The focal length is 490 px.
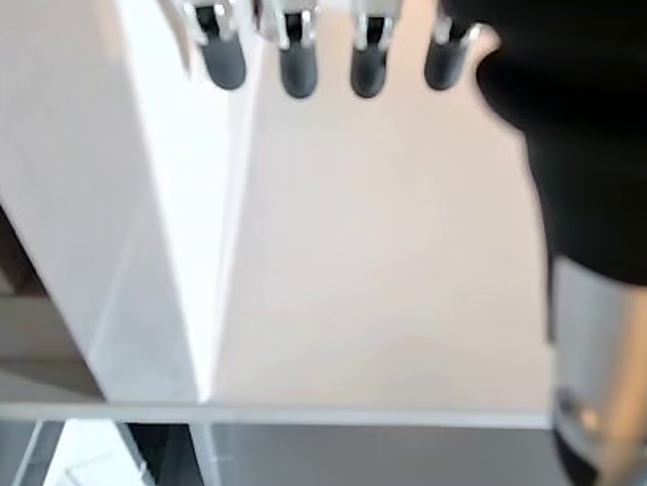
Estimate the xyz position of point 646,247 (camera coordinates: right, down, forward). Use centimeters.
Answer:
(4.1, 0.1, 6.1)

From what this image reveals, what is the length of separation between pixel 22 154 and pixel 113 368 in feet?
0.38

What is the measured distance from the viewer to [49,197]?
0.15 meters

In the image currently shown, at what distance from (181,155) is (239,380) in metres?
0.13

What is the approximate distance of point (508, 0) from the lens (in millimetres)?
58

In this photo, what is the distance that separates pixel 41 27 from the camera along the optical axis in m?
0.11

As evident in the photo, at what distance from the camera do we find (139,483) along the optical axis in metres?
0.57

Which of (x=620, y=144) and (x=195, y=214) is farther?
(x=195, y=214)

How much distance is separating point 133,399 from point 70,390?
0.03 meters

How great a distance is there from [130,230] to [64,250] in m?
0.03

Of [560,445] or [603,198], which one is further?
[560,445]

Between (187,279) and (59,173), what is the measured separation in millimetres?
60

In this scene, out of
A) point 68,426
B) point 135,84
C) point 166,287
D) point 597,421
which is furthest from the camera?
point 68,426

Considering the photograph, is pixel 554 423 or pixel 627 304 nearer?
pixel 627 304

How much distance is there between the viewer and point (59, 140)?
13.1 cm

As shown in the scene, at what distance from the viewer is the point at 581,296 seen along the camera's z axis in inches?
2.85

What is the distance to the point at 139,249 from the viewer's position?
16.3cm

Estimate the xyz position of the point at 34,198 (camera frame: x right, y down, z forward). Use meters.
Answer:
(-0.083, -0.013, 0.147)

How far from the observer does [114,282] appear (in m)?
0.18

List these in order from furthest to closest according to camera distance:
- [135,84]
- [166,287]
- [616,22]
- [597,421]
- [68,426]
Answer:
[68,426], [166,287], [135,84], [597,421], [616,22]

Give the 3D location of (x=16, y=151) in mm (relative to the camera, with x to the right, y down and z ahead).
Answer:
(-79, -24, 134)

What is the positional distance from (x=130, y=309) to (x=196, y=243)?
1.33 inches

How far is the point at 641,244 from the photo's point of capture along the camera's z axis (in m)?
0.06
